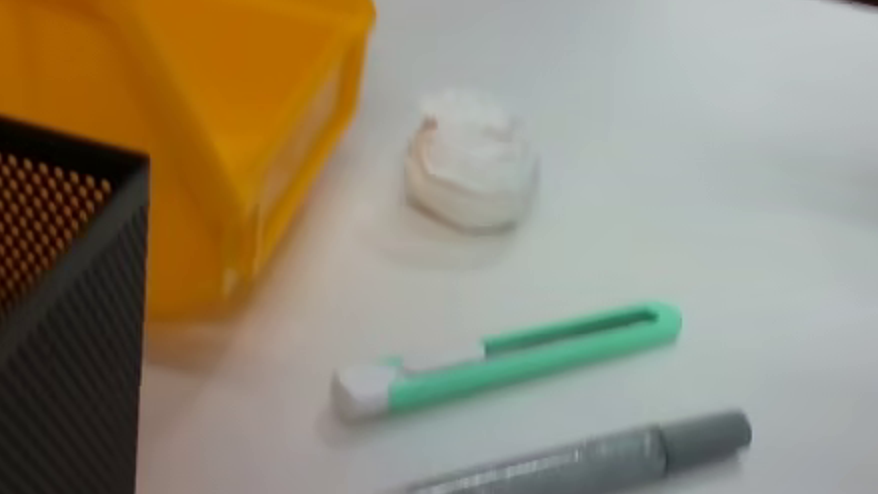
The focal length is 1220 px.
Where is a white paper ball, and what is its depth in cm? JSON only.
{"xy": [471, 163], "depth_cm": 44.2}
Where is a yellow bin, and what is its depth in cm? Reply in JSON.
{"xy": [101, 7], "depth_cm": 29.6}
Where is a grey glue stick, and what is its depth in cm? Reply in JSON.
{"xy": [541, 483], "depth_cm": 32.9}
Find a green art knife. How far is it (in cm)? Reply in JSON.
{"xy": [509, 361], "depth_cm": 37.6}
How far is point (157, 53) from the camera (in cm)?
29.9
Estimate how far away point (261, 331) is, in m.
0.38
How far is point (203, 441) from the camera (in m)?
0.34
